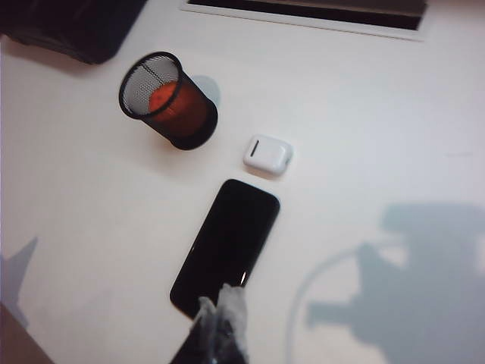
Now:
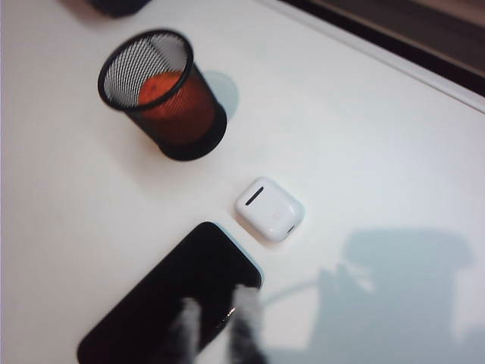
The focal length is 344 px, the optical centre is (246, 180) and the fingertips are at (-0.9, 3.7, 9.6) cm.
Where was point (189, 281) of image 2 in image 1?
[232, 222]
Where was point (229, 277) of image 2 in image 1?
[259, 209]
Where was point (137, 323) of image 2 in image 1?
[209, 261]
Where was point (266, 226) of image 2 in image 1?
[269, 164]
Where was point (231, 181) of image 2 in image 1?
[235, 148]
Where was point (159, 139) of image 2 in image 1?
[171, 136]
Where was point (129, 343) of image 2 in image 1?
[207, 275]
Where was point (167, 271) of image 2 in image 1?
[214, 221]
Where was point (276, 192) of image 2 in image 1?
[268, 140]
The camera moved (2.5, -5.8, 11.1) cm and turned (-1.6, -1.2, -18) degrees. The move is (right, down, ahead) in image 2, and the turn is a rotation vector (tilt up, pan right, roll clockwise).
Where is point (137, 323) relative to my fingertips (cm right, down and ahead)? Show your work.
Same point in image 1: (209, 261)
Lens distortion: small
With the camera's turn undone = (209, 261) rotated by (1.6, 1.2, 18) degrees = (195, 237)
Parallax in y = 237 - 323 = -86 px
Pixels from centre = 237 - 180 = 57 px
Depth = (focal length · move down - pixels from centre · move ahead) / parallax = (344 · (-5.8) - 57 · 11.1) / (-86) = (-1995.2 - 632.7) / (-86) = -2627.9 / (-86) = 30.6 cm
Right of the camera = (x - centre x) · depth / focal length = (137 - 246) · 30.6 / 344 = -9.7 cm
Down from the camera = (y - centre y) · depth / focal length = (323 - 180) · 30.6 / 344 = 12.7 cm
Offset = (right, down, depth) - fingertips = (-9.7, 12.7, 30.6) - (-0.9, 3.7, 9.6) = (-8.8, 9.0, 21.0) cm
If I closed now, would that point be between the fingertips? no
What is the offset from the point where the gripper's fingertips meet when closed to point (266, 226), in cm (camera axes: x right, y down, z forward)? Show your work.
Same point in image 1: (269, 164)
Lens distortion: small
With the camera's turn undone = (269, 164) rotated by (1.6, 1.2, 18) degrees = (282, 164)
Parallax in y = 164 - 226 = -62 px
Pixels from centre = 164 - 180 = -16 px
Depth = (focal length · move down - pixels from centre · move ahead) / parallax = (344 · (-5.8) - (-16) · 11.1) / (-62) = (-1995.2 - (-177.6)) / (-62) = -1817.6 / (-62) = 29.3 cm
Right of the camera = (x - centre x) · depth / focal length = (266 - 246) · 29.3 / 344 = 1.7 cm
Down from the camera = (y - centre y) · depth / focal length = (226 - 180) · 29.3 / 344 = 3.9 cm
Offset = (right, down, depth) - fingertips = (1.7, 3.9, 29.3) - (-0.9, 3.7, 9.6) = (2.6, 0.2, 19.7) cm
If I closed now, would that point be between the fingertips? no
